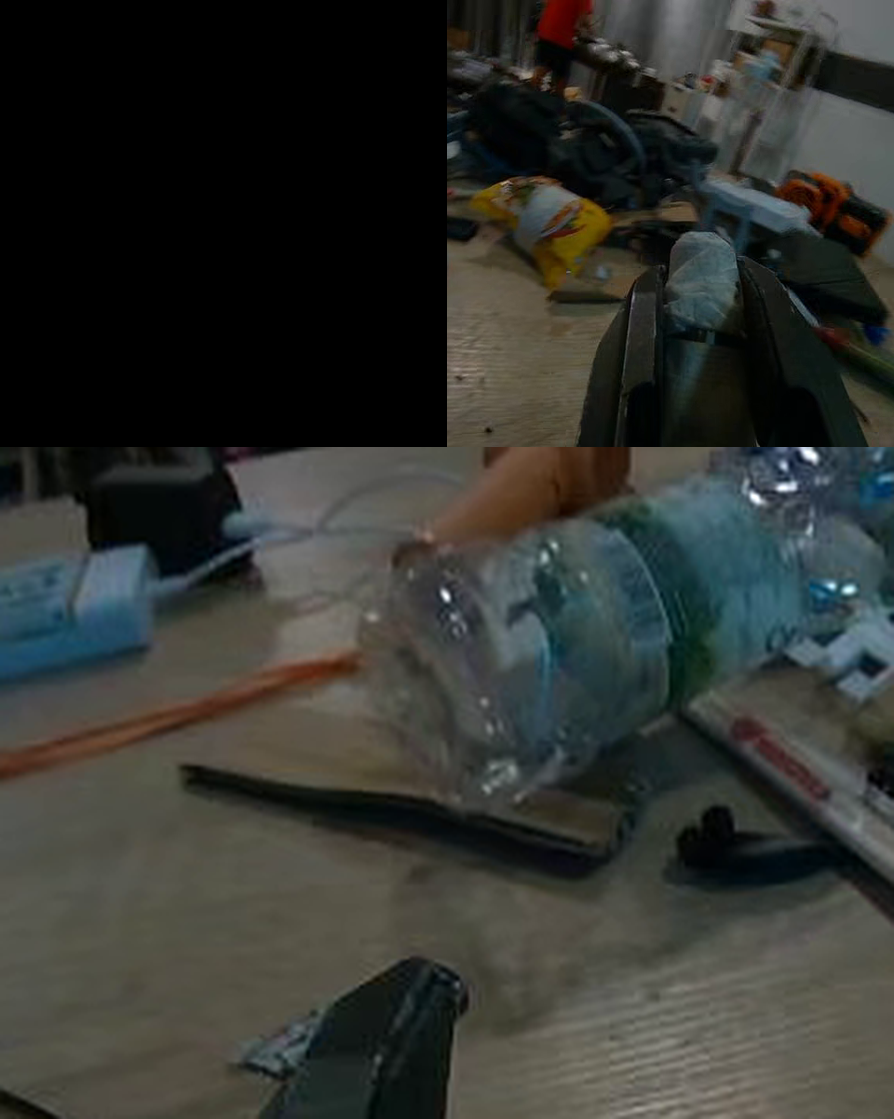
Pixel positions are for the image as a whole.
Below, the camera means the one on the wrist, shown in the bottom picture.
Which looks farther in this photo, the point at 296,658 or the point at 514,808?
the point at 296,658

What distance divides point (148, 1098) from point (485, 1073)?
2.88 inches

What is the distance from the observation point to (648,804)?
1.068 ft

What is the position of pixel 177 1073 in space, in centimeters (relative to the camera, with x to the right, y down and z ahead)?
(-5.7, 6.3, 28.2)

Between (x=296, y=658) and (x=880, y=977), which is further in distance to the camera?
(x=296, y=658)

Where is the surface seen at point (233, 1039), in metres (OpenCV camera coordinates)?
(-0.046, 0.056, 0.287)

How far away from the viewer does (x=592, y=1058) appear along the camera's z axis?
0.255 meters

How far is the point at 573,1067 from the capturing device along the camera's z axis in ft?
0.834

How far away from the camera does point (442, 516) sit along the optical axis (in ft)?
1.441

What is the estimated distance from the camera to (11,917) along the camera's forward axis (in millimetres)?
352

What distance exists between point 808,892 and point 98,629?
0.972ft

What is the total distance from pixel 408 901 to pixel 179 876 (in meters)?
0.069

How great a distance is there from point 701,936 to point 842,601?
0.104 meters

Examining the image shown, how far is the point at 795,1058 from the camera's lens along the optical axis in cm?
24.1

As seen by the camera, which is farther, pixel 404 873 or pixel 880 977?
pixel 404 873

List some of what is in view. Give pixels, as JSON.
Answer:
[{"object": "clear bottle", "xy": [611, 633]}]

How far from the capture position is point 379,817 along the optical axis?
35.2cm

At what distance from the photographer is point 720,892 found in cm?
29.0
